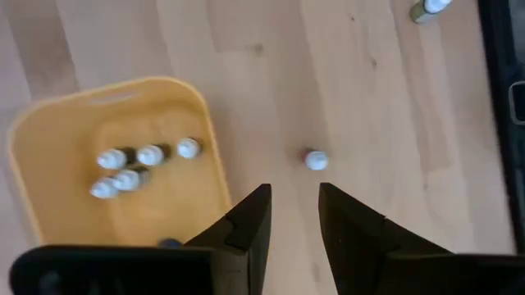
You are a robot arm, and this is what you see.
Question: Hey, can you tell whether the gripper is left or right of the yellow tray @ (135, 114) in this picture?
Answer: Right.

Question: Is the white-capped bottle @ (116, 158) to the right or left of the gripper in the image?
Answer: Left.

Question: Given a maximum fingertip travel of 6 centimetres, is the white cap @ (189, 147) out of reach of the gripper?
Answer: Yes.

